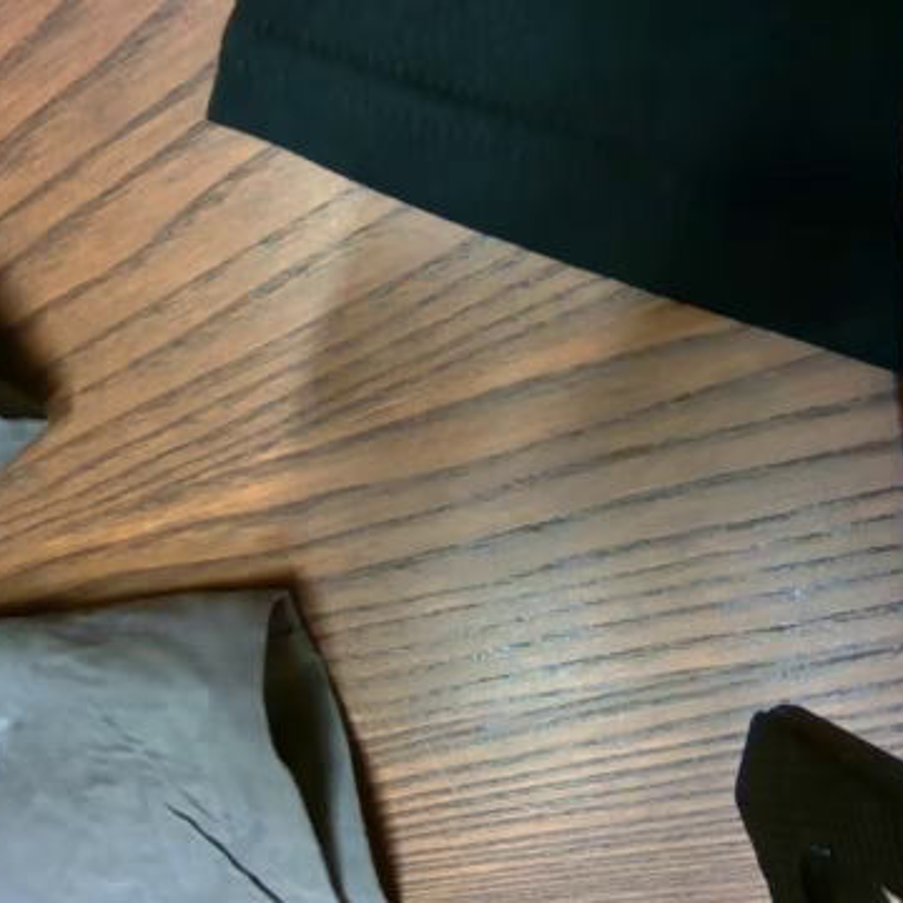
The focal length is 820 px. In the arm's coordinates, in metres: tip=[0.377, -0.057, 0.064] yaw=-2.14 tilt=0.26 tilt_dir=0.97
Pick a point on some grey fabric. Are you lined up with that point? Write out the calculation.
Grey fabric: pixel (144, 803)
Where the gripper would land: (458, 482)
Offset right in the image ~ -0.075 m
Offset up in the image ~ -0.100 m
Image right, in the arm's axes = (cos(yaw), sin(yaw)) = (cos(-2.14), sin(-2.14)) = (-0.539, -0.842)
Image up, in the arm's axes = (-sin(yaw), cos(yaw)) = (0.842, -0.539)
Move = offset right * image right + offset up * image up = -0.075 * (-0.539, -0.842) + (-0.100) * (0.842, -0.539) = (-0.044, 0.117) m
Target = tip + move = (0.377, -0.057) + (-0.044, 0.117) = (0.333, 0.060) m
Distance to move = sqrt((-0.044)**2 + 0.117**2) = 0.125 m
Lined up (within 0.02 m)? 0.125 >= 0.02, so no
